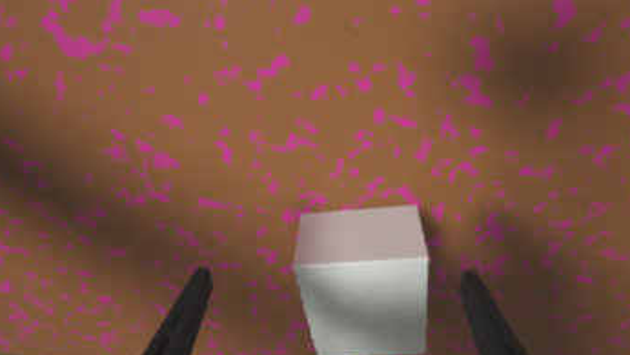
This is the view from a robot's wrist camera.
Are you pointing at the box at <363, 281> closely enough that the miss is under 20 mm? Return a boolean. False
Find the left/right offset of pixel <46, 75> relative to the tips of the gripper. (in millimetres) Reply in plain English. The lateral shift required before the jaws line up with pixel <46, 75> is 129 mm to the left.
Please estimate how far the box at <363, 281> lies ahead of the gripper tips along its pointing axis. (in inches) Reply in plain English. The axial distance from the jaws to the box at <363, 281> is 1.3 in.
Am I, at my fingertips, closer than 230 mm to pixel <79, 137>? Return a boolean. True
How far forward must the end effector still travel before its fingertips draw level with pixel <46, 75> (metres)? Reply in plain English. The gripper's remaining advance to be level with pixel <46, 75> is 0.073 m.
